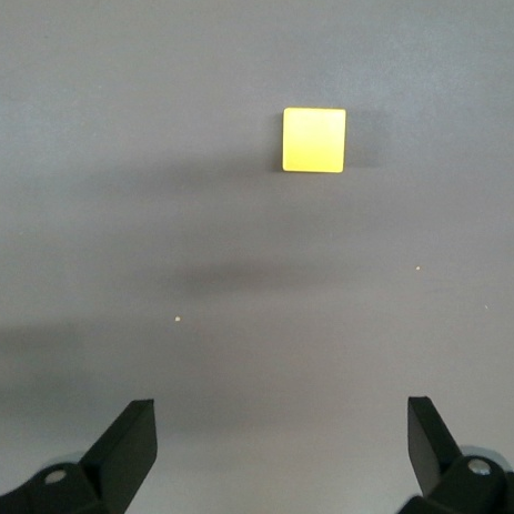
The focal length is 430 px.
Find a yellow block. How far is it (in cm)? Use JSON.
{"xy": [313, 131], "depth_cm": 34.3}
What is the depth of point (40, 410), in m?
0.473
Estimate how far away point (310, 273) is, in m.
0.424
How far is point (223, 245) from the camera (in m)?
0.419
